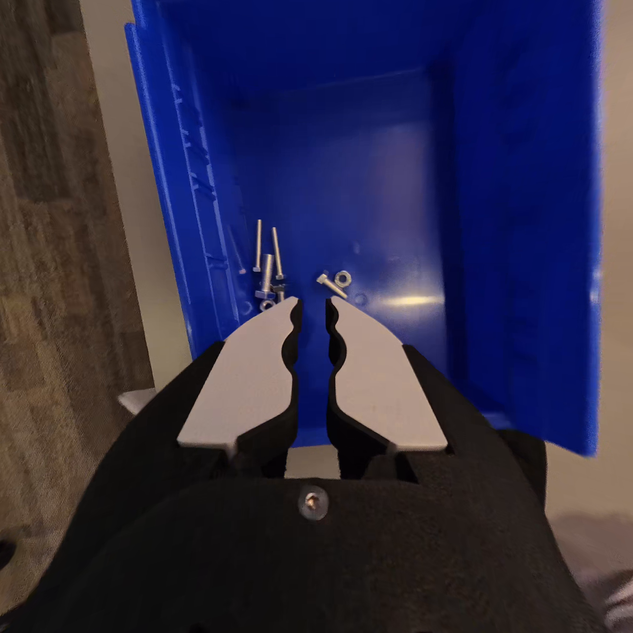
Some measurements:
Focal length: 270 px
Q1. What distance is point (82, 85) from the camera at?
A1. In camera coordinates, point (82, 85) has a depth of 89.1 cm.

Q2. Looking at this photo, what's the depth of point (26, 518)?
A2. From where the picture was taken, point (26, 518) is about 116.8 cm away.

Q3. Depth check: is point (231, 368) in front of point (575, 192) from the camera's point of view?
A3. Yes.

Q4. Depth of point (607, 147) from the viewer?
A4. The range from the camera to point (607, 147) is 21.4 cm.

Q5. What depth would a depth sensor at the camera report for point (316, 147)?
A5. The camera is separated from point (316, 147) by 22.1 cm.

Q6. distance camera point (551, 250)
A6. In camera coordinates, point (551, 250) has a depth of 15.0 cm.

